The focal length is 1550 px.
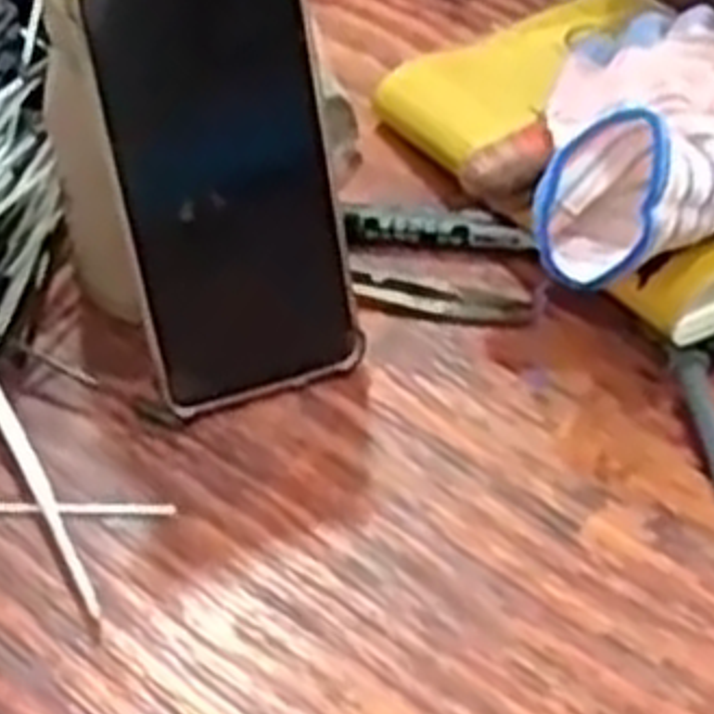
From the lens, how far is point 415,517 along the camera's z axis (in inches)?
21.44

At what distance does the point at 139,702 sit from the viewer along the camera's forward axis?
496 millimetres

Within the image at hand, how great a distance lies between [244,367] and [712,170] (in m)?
0.183

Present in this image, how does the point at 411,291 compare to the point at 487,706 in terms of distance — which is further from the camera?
the point at 411,291

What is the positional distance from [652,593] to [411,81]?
28.2 centimetres

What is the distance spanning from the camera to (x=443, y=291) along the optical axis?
616 mm

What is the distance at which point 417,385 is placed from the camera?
587 millimetres

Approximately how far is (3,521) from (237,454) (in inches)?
3.36

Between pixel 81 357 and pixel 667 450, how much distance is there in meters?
0.224

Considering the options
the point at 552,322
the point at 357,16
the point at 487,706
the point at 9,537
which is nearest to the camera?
the point at 487,706

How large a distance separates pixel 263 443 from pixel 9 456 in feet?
0.295

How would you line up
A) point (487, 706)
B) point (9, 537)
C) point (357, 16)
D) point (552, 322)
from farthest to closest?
point (357, 16), point (552, 322), point (9, 537), point (487, 706)

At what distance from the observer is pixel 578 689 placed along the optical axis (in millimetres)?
489

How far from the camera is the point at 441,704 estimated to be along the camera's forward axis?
487 millimetres

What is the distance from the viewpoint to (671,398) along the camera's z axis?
571mm

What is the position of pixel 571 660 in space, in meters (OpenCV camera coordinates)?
(0.070, 0.099, 0.497)

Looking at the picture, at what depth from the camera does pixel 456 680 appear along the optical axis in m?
0.494

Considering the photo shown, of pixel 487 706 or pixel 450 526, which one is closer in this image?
pixel 487 706

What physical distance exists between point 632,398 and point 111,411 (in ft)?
0.639

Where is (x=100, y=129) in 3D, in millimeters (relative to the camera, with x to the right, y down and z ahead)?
(-86, -76, 527)

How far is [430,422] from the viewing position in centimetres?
57.5

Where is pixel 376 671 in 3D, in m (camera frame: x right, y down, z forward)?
(0.006, 0.102, 0.500)

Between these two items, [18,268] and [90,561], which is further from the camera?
[18,268]
